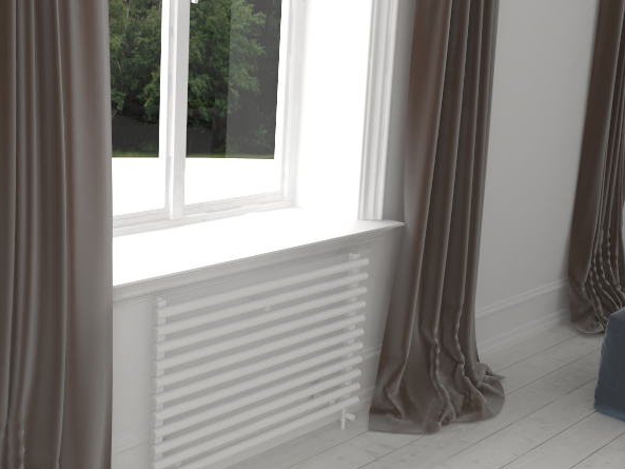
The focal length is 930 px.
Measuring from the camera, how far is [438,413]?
10.6 ft

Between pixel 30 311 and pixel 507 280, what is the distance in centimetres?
246

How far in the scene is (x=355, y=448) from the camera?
3.03m

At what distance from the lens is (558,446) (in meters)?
3.16

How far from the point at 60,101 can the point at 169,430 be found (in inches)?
38.2

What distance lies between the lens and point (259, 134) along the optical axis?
3.22 meters

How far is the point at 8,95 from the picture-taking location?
1901mm

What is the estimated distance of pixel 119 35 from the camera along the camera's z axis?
2.69 metres

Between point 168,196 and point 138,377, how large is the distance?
654 mm

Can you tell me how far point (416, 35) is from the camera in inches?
121

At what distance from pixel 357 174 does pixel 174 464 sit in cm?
117

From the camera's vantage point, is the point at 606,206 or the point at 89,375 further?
the point at 606,206

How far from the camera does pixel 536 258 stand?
419cm

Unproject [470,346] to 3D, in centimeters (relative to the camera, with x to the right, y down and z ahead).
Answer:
(57, 40, 346)

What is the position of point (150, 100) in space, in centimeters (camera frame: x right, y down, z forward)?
(-50, -41, 282)

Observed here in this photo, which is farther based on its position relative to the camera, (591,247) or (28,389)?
(591,247)

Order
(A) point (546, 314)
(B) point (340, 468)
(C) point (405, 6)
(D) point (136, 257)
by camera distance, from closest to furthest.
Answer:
(D) point (136, 257) < (B) point (340, 468) < (C) point (405, 6) < (A) point (546, 314)

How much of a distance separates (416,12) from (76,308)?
1.56m

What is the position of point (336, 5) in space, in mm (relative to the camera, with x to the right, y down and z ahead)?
(80, -763, 3126)

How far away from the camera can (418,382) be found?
3.31 metres

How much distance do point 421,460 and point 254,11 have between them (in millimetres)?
1546

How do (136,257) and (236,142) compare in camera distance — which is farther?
(236,142)

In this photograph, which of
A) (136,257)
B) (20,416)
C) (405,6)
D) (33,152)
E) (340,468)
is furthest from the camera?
(405,6)
